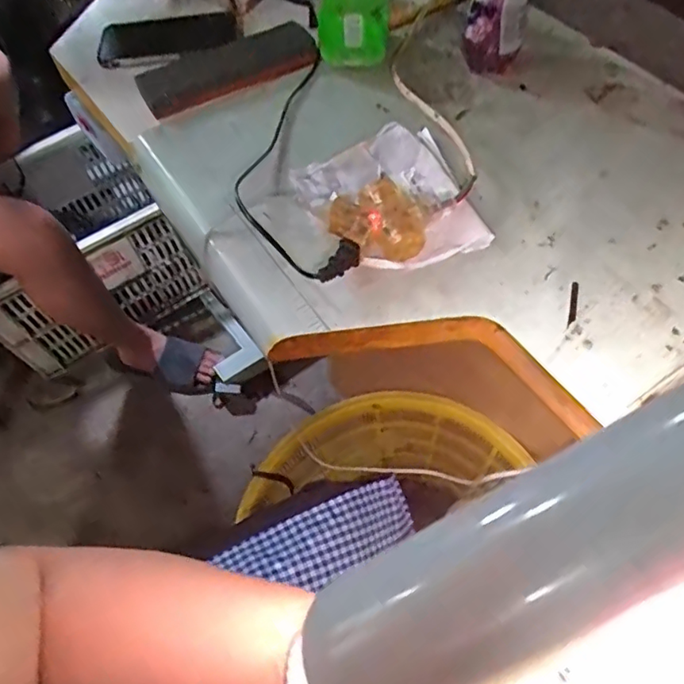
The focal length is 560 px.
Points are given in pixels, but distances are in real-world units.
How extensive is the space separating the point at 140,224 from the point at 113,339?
0.33 meters

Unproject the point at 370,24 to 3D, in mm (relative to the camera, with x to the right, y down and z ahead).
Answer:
(30, -337, 595)

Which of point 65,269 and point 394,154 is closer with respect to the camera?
point 394,154

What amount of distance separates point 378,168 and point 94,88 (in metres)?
0.41

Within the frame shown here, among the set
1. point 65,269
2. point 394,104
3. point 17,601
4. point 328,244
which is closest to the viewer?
point 17,601

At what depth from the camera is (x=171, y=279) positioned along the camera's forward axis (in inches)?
54.84

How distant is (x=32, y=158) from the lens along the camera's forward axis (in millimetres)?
1382

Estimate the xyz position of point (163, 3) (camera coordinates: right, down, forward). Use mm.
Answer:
(-223, -421, 699)

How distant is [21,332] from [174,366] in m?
0.38

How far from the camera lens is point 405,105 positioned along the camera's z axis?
2.004 feet

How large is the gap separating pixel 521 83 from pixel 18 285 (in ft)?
3.30

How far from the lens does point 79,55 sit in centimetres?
70.2

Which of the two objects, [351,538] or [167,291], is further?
[167,291]

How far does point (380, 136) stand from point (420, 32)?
0.22 meters

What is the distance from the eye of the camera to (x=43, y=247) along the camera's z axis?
106.8cm

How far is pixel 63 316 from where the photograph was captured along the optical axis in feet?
4.15

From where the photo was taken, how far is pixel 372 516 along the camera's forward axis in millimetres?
564

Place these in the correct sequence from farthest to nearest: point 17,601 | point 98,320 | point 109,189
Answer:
point 109,189, point 98,320, point 17,601

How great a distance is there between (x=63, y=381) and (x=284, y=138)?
1.05 meters

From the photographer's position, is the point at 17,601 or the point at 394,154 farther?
the point at 394,154

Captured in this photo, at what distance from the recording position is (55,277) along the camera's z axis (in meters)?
1.17

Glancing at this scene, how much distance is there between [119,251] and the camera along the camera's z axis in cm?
124.3

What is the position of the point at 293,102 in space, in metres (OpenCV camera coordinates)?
(-0.052, -0.257, 0.604)
